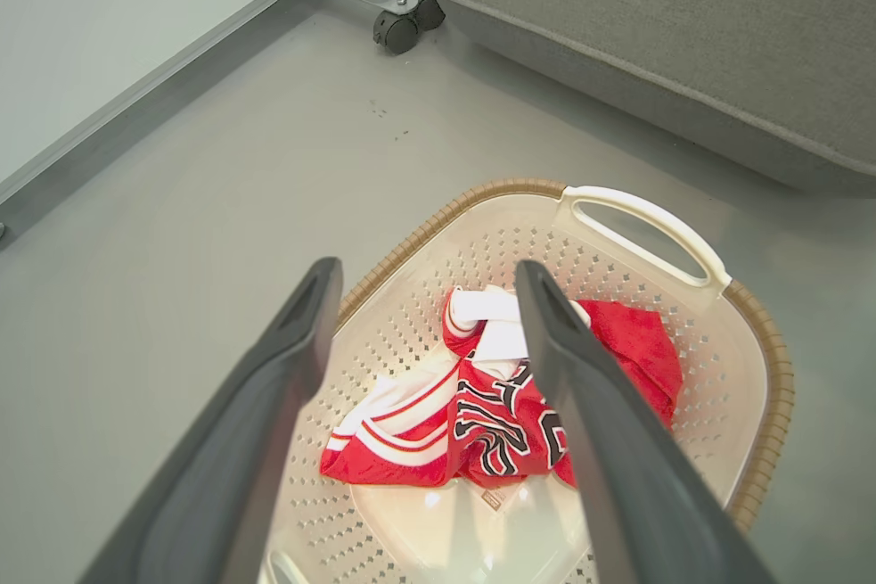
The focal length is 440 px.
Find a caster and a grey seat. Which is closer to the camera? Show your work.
Caster: at (394, 28), depth: about 59.8 cm
Grey seat: at (794, 50), depth: about 30.1 cm
Depths: 30.1 < 59.8
Closer: grey seat
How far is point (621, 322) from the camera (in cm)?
31.7
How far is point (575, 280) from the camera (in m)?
0.352
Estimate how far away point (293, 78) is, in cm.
63.3
